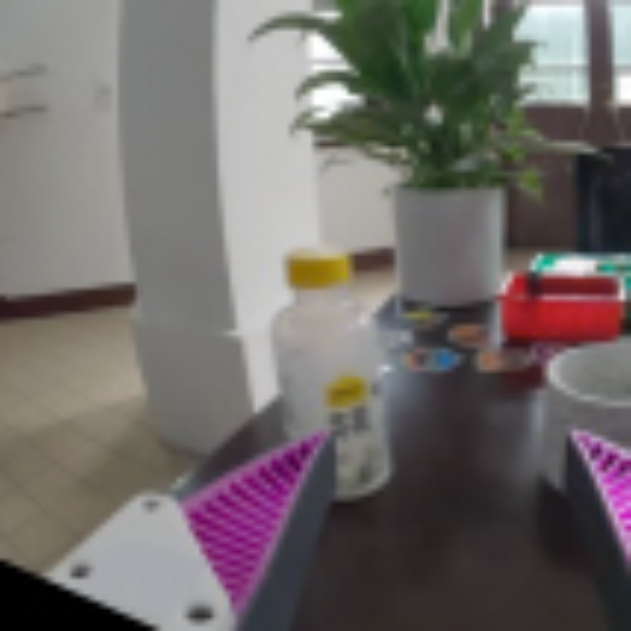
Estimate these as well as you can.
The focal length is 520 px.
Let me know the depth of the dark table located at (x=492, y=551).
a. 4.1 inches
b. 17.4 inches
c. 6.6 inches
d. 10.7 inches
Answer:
d.
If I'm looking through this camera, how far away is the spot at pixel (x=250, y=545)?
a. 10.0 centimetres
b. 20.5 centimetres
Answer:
a.
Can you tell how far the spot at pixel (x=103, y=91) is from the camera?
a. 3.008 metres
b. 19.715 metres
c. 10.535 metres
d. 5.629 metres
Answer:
a.
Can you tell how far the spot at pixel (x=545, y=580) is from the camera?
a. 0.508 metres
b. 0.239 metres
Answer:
b.
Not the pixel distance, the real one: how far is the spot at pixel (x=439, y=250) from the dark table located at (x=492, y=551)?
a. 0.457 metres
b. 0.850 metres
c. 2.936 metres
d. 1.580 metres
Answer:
a.
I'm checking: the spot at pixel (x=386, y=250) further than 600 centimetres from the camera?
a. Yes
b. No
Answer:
b.
